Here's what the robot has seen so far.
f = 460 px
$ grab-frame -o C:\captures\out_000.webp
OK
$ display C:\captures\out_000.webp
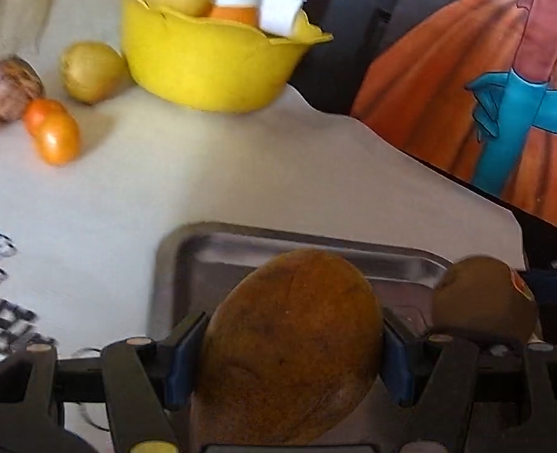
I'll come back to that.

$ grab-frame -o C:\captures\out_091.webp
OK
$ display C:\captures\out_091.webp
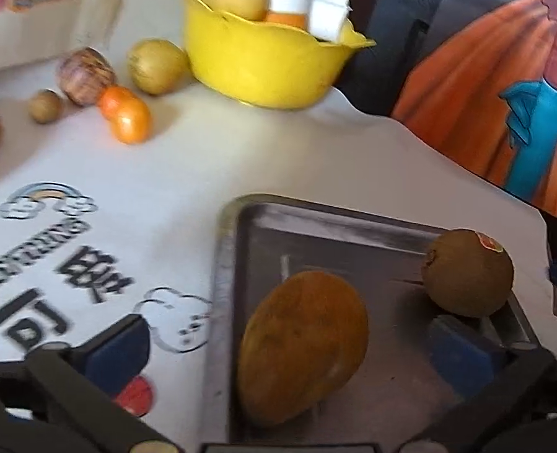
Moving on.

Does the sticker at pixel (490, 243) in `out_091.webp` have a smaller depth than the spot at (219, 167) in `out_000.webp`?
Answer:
yep
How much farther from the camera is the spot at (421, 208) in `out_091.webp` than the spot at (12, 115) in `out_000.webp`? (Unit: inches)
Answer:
4.4 inches
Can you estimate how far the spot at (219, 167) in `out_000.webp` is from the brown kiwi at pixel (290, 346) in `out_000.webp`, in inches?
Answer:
about 10.0 inches
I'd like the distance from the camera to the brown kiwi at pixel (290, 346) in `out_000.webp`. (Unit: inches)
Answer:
about 4.4 inches
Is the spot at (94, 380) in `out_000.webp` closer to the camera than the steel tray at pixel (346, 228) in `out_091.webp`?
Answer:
yep
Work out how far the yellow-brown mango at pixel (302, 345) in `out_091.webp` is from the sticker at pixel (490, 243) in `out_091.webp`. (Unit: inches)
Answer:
about 6.2 inches
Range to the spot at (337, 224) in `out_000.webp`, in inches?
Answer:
about 13.5 inches
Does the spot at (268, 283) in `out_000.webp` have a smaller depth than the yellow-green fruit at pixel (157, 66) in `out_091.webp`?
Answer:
yep
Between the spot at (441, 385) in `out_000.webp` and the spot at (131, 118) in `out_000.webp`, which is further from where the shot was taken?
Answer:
the spot at (131, 118) in `out_000.webp`
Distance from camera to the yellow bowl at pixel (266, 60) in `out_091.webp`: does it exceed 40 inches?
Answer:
nope
